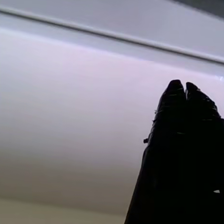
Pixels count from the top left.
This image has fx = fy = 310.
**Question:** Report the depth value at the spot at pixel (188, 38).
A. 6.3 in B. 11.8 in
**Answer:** A.

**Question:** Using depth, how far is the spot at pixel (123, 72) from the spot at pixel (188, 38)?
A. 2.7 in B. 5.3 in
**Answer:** B.

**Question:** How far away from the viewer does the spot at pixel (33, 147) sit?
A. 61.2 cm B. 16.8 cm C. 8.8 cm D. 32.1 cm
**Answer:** D.

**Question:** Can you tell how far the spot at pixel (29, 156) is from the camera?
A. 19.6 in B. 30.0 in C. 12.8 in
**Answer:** C.

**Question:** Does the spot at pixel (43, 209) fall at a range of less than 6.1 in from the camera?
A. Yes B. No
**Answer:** B.

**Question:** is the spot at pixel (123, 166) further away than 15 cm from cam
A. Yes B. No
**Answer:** A.

